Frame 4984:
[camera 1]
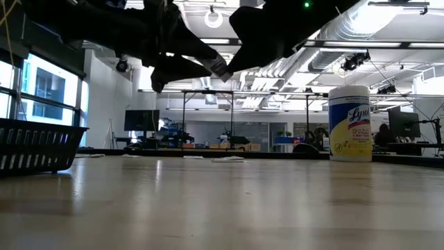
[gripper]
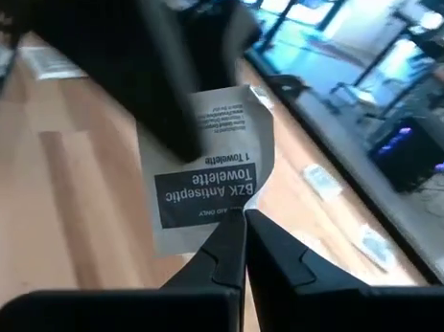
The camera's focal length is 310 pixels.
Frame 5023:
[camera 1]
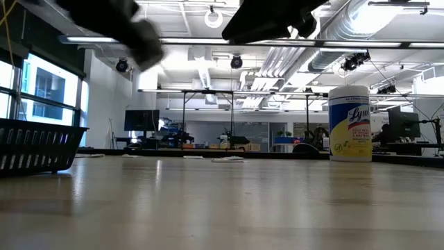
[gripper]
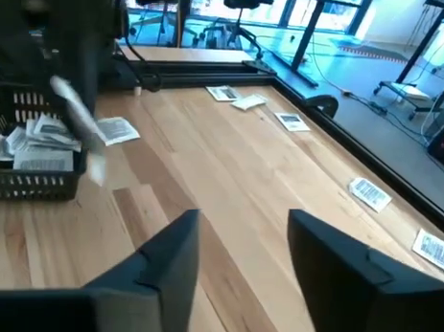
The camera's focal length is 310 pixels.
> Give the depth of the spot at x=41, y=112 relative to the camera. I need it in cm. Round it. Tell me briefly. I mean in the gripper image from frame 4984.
That's 30cm.
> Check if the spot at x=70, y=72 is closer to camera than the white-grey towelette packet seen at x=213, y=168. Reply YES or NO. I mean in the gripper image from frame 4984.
NO.
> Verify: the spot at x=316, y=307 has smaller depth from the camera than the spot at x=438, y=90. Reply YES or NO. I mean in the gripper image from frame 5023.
YES.
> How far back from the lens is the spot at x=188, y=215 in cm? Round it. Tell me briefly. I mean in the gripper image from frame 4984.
That's 11cm.
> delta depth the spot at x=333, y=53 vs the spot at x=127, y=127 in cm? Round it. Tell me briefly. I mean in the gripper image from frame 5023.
Roughly 353cm.
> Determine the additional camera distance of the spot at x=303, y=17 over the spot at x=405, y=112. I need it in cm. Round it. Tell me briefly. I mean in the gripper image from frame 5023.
It's 76cm farther away.
